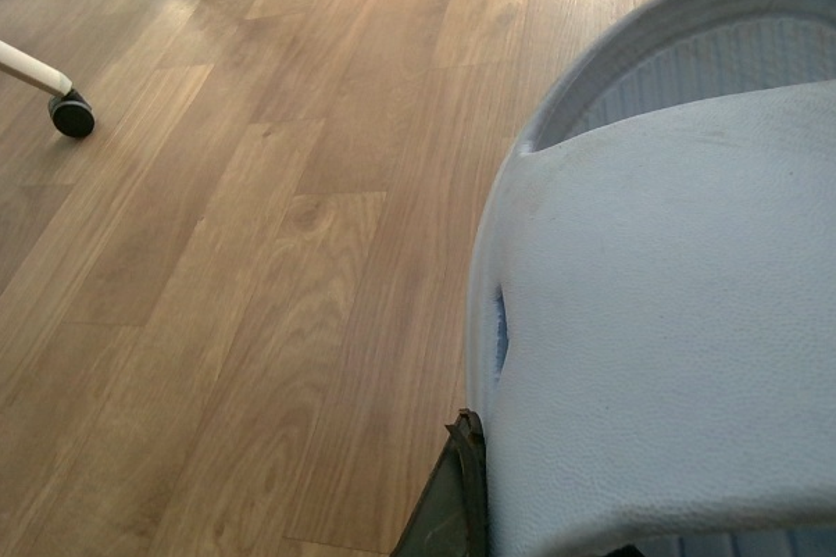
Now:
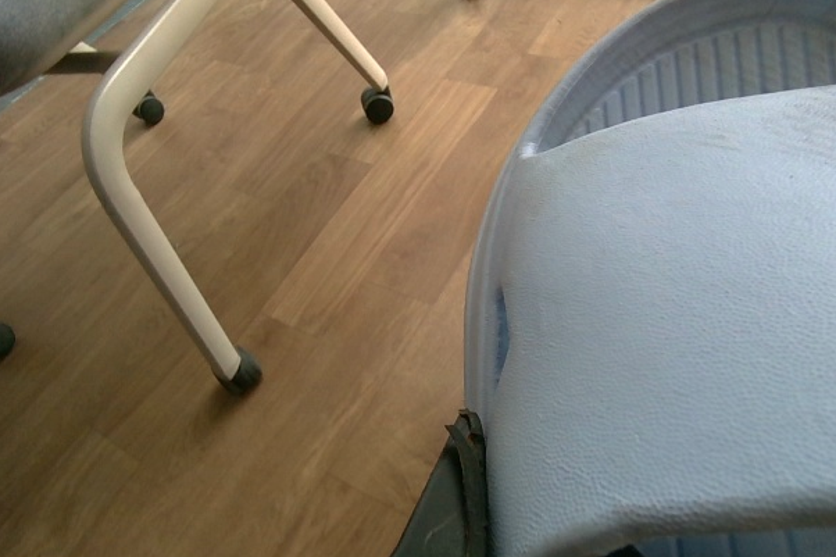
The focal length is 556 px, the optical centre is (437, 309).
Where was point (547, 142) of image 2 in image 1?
moved
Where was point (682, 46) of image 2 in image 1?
moved
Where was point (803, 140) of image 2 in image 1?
moved
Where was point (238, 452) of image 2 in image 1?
out of view
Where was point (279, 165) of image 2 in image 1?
out of view
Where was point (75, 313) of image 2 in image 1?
out of view
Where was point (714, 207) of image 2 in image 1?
moved
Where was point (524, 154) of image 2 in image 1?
moved
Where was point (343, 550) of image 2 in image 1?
out of view
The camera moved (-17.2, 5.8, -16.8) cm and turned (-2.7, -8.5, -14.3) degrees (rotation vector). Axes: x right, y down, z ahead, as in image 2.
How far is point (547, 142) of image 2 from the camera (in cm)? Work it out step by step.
In image 1: it moved, so can't triangulate
Depth by eye ≈ 11.6 cm
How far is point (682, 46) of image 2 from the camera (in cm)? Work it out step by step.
In image 1: it moved, so can't triangulate
Depth by eye ≈ 12.4 cm
